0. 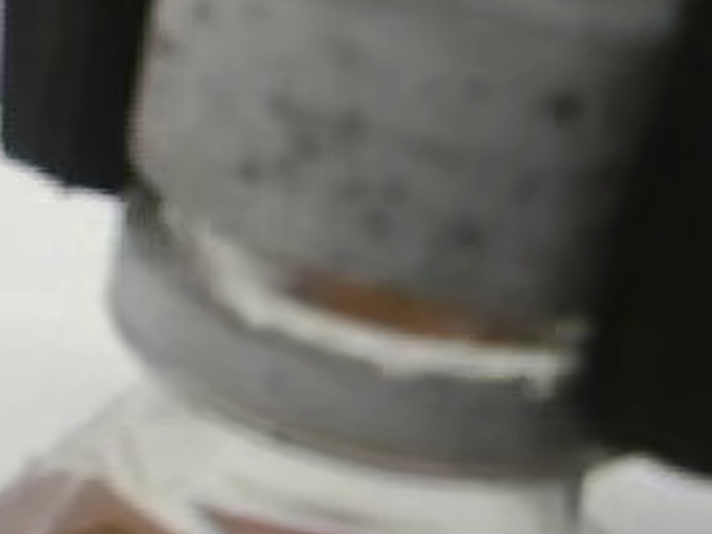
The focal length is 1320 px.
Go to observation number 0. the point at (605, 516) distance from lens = 42 cm
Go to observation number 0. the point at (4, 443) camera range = 40 cm
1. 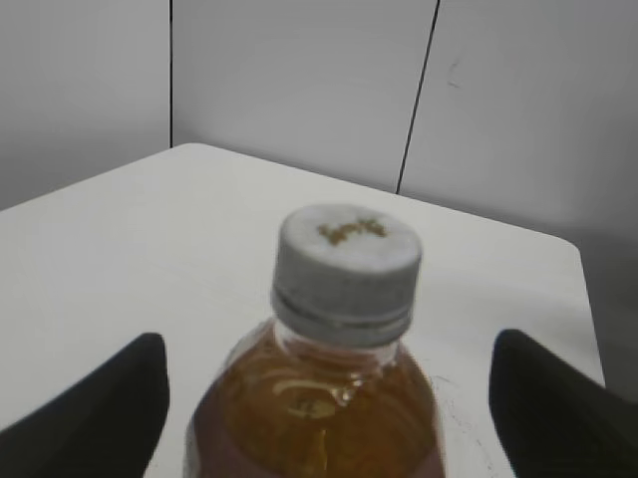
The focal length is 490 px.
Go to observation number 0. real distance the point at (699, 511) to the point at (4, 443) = 22 cm
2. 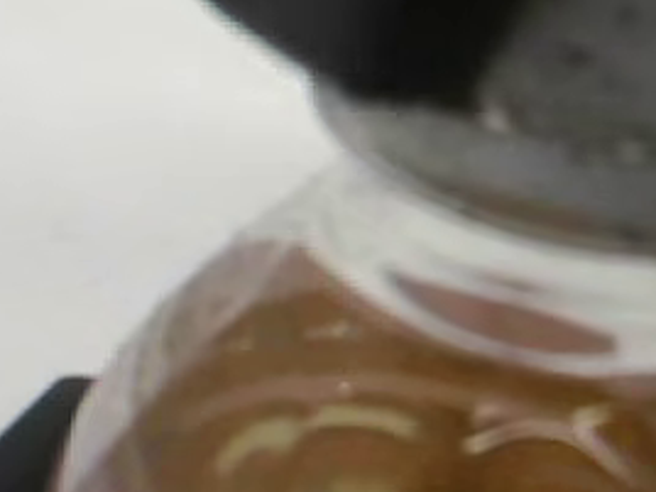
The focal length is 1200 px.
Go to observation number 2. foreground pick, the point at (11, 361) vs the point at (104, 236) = The point at (11, 361)
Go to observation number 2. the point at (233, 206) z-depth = 43 cm
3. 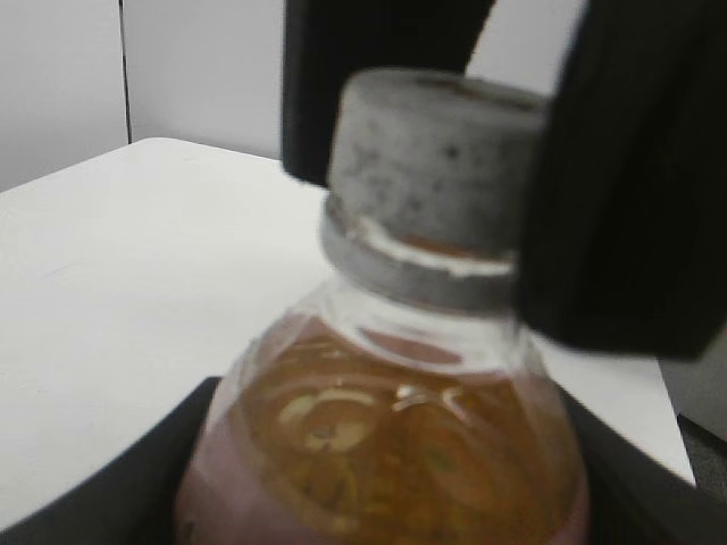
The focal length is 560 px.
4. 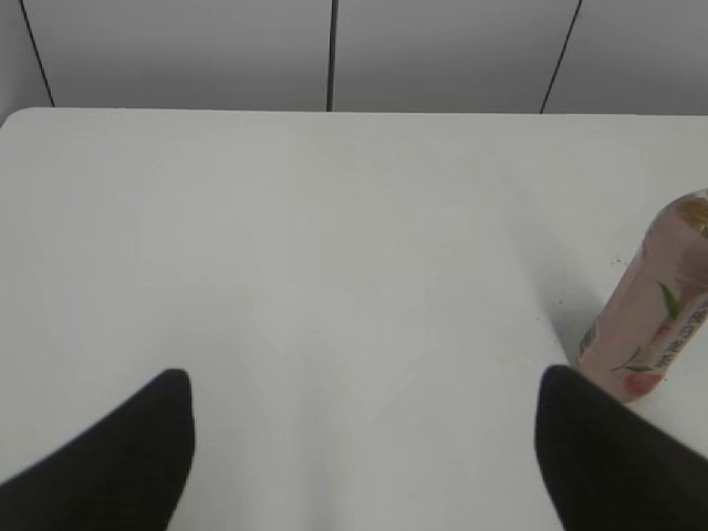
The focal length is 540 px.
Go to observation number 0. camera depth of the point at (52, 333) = 48 cm
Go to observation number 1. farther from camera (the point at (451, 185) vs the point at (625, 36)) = The point at (451, 185)
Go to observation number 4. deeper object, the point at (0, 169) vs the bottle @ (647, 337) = The point at (0, 169)
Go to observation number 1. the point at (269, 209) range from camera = 60 cm
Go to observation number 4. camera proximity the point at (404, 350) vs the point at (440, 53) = The point at (404, 350)
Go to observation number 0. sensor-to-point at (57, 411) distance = 43 cm
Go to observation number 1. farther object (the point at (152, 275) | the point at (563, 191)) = The point at (563, 191)
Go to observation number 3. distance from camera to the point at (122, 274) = 43 cm
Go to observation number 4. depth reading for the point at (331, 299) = 50 cm
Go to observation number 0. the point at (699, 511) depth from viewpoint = 43 cm
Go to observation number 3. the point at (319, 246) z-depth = 51 cm
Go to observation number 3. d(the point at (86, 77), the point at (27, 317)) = 43 cm
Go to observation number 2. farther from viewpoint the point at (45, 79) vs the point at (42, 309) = The point at (45, 79)
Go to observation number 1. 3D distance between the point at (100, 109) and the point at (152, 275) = 37 cm
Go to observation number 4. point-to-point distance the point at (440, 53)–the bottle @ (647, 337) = 53 cm
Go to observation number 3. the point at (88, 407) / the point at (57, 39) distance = 51 cm
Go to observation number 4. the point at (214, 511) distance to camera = 36 cm
